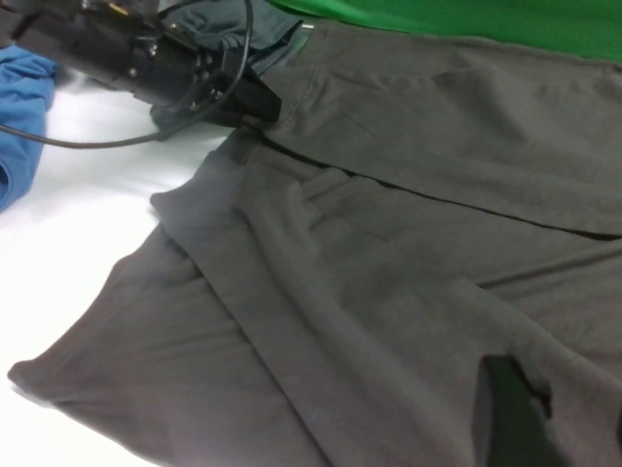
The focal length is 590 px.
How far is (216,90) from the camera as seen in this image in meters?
0.532

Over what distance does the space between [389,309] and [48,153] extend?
0.455 m

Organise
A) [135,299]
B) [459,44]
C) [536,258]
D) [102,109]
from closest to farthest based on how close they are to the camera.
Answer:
[536,258] < [135,299] < [459,44] < [102,109]

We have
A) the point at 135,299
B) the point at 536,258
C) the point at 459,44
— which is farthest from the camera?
the point at 459,44

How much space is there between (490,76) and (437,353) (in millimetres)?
285

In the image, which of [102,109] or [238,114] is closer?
[238,114]

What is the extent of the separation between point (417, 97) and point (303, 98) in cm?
11.7

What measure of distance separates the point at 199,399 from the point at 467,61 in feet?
1.321

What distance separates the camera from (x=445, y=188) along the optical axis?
48.9 cm

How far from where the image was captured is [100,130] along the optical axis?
670 mm

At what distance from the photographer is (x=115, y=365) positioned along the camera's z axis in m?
0.471

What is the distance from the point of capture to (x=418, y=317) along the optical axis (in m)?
0.423

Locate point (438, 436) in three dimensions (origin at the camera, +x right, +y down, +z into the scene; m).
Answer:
(0.081, 0.130, 0.368)

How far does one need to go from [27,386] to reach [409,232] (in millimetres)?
326

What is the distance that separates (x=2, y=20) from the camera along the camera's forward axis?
0.418 meters

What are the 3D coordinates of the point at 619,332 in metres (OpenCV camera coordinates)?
(0.206, 0.066, 0.380)

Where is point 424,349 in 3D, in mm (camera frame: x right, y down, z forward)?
(80, 81, 407)

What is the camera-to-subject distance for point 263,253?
1.638 feet

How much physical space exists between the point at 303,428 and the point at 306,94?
34.4 centimetres

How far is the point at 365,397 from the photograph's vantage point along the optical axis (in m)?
0.397

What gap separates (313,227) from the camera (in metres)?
0.504

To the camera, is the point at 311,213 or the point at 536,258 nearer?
the point at 536,258

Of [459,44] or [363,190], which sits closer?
[363,190]
